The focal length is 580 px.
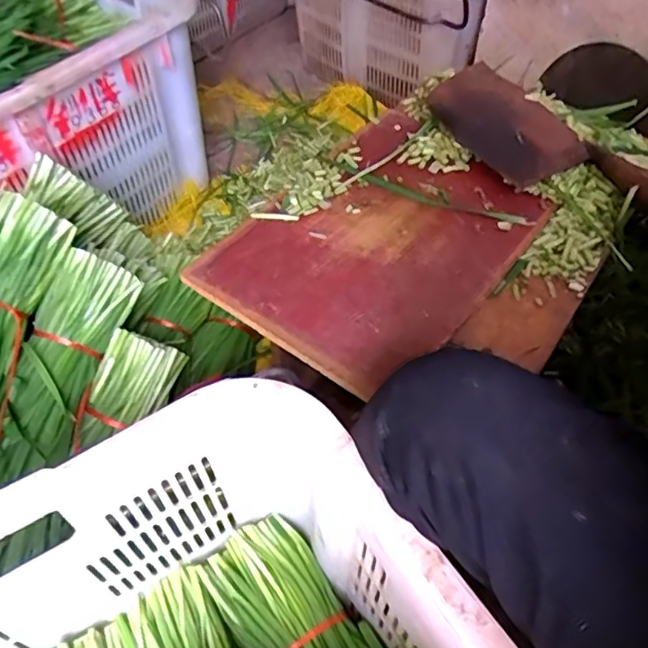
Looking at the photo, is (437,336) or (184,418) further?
(437,336)

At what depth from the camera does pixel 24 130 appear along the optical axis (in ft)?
2.266

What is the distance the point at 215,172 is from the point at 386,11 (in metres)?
0.406

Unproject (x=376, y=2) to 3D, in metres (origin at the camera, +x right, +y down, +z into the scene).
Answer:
(0.089, -0.545, 0.984)

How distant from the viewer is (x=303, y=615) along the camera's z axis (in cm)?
48.1

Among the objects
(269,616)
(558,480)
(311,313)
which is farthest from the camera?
(311,313)

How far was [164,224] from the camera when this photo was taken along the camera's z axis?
994mm

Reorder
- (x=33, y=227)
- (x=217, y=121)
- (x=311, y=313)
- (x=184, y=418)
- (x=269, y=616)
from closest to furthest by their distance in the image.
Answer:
(x=184, y=418) < (x=269, y=616) < (x=311, y=313) < (x=33, y=227) < (x=217, y=121)

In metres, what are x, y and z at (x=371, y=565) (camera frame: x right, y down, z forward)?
(0.034, 0.173, 0.416)

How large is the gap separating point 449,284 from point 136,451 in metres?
0.320

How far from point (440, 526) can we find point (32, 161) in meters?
0.674

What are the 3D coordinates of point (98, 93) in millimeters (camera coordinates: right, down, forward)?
(-294, -300, 755)

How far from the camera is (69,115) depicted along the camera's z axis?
0.743 meters

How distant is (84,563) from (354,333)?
285 millimetres

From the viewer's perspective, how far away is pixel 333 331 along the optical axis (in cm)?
52.7

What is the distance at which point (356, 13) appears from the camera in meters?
1.032

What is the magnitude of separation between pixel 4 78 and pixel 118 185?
19.6 cm

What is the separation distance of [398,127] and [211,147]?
0.506 meters

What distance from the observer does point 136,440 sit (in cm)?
40.7

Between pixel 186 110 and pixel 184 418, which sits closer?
pixel 184 418

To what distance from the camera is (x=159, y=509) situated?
457 mm

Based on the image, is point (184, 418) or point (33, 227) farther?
point (33, 227)

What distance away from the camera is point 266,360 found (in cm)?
76.3
